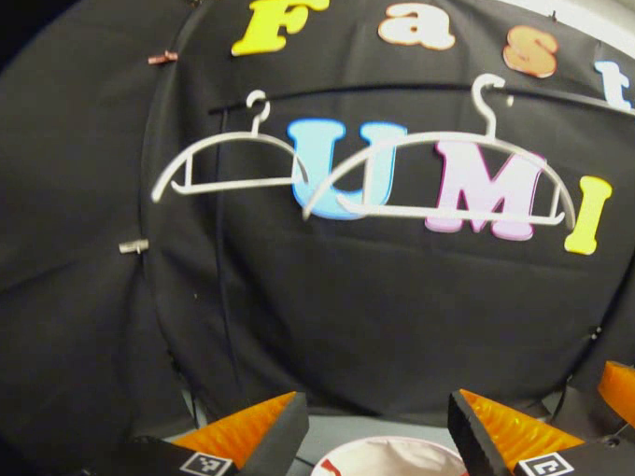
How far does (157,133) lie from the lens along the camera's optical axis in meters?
0.849

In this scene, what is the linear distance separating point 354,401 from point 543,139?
4.023ft

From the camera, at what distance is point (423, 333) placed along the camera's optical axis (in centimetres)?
84.3

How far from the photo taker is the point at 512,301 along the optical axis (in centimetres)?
75.5

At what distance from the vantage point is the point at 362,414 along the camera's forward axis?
1057mm

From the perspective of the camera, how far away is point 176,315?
3.404 feet

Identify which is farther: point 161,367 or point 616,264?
point 161,367

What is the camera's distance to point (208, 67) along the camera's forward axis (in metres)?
0.769

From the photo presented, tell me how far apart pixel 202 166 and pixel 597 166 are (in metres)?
1.177

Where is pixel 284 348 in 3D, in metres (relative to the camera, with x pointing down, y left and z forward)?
(0.441, 0.132, 0.998)

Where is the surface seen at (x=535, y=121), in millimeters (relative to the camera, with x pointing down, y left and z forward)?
(-374, -546, 578)

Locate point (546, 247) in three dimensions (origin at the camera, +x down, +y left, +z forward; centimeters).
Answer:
(1.8, -66.4, 68.6)

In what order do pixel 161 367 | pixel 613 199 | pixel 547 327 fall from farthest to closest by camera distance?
pixel 161 367 > pixel 547 327 > pixel 613 199

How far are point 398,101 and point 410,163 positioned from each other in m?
0.201

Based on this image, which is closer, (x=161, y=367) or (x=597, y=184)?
(x=597, y=184)

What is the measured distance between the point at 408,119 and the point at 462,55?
29.8 cm

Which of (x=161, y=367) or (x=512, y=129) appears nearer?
(x=512, y=129)

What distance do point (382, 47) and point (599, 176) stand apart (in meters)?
0.759

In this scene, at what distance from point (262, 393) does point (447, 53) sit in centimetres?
156.5

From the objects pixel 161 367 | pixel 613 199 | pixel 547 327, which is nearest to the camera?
pixel 613 199

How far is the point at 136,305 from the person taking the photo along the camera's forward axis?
0.938 meters

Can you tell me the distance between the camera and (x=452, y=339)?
829mm

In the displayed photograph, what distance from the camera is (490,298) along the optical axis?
76.6cm
